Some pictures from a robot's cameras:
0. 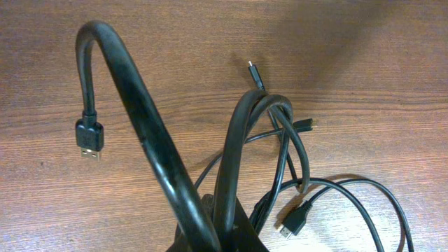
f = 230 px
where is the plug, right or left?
right

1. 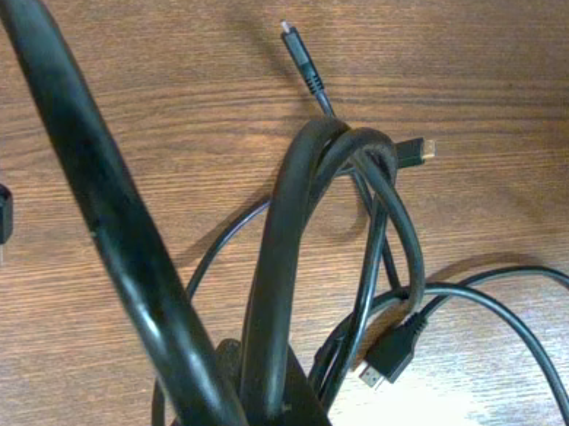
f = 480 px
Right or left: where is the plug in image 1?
right

